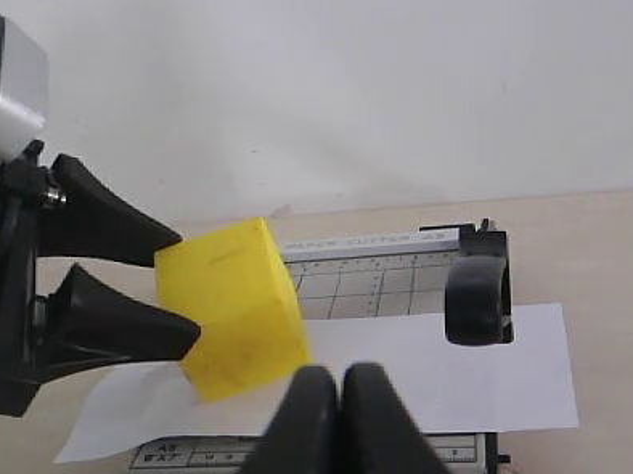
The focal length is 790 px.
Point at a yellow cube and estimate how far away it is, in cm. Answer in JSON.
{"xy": [225, 278], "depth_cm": 40.1}
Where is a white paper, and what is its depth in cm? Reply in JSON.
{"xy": [500, 388], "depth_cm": 39.5}
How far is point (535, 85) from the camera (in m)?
0.64
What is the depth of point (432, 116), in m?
0.66
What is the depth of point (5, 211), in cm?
32.1
